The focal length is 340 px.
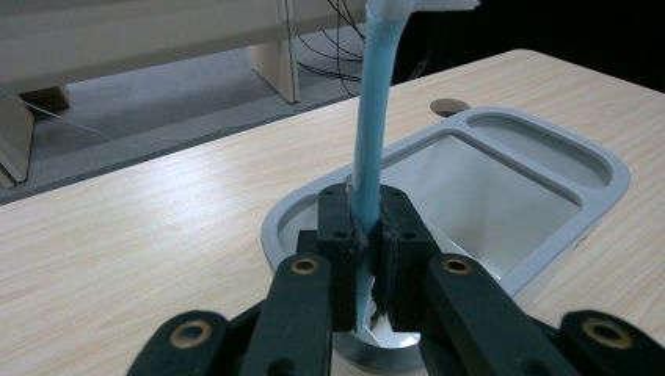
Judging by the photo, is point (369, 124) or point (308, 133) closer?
point (369, 124)

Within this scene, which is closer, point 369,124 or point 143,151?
point 369,124

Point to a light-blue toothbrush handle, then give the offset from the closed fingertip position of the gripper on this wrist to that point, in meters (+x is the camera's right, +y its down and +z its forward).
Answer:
(375, 118), offset (0.001, -0.024, -0.032)

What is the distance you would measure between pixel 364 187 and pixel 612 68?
114.2 centimetres

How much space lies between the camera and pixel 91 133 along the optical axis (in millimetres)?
1624

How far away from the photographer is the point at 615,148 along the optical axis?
0.342 metres

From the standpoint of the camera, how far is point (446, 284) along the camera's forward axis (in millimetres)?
65

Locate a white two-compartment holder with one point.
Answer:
(565, 224)

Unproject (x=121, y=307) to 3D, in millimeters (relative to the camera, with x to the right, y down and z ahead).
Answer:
(-137, 78, 220)

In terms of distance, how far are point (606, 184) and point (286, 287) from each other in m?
0.143

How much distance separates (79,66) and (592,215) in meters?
1.598

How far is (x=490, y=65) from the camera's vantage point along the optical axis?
1.644ft

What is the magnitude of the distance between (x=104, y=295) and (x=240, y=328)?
217 millimetres

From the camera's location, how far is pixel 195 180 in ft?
1.037

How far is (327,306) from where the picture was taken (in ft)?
0.198

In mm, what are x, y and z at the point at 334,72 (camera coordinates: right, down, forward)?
(13, -687, 2020)

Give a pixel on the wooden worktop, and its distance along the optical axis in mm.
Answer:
[141, 227], 273 mm

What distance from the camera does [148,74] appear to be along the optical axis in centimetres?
212.1

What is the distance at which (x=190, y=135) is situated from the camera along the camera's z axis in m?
1.604

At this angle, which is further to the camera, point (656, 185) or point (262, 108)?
point (262, 108)
